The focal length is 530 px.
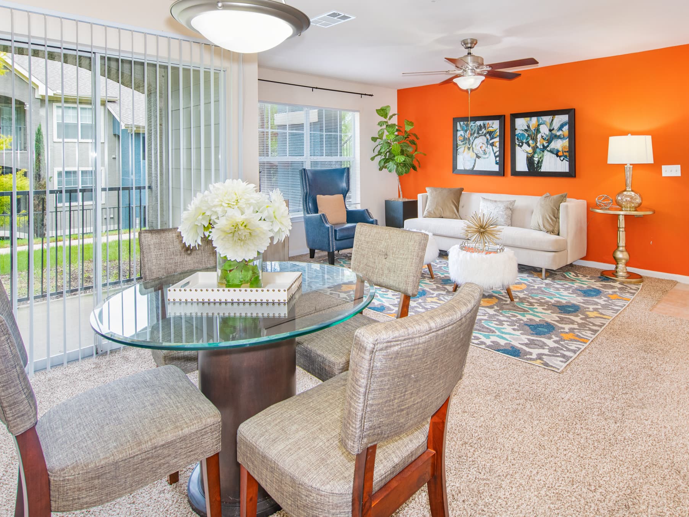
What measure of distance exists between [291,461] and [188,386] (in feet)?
1.77

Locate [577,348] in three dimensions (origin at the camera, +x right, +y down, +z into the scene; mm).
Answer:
(1465, 568, 3257)

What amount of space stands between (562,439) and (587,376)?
78 cm

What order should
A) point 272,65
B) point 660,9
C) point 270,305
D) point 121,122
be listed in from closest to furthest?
point 270,305 → point 121,122 → point 660,9 → point 272,65

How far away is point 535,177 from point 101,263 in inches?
189

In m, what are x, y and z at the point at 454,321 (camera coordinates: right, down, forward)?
(0.24, 0.14, 1.12)

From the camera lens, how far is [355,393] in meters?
1.07

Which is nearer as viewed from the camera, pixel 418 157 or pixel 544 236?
pixel 544 236

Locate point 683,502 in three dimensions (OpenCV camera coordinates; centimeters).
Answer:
(115, 83, 174)

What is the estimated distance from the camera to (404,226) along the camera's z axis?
6763mm

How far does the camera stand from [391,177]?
7683 millimetres

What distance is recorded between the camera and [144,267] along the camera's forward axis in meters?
2.47

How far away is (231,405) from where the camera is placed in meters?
1.75

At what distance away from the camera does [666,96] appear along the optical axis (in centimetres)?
488

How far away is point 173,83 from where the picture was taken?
3.40m

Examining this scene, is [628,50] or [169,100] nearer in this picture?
[169,100]

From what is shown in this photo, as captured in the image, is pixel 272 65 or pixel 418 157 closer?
pixel 272 65

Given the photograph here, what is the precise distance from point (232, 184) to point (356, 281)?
67 cm

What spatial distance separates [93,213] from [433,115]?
5094 millimetres

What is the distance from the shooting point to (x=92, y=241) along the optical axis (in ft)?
10.5

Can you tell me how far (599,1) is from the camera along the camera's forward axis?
3596 mm

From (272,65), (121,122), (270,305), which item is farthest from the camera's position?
(272,65)

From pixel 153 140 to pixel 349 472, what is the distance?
8.72ft
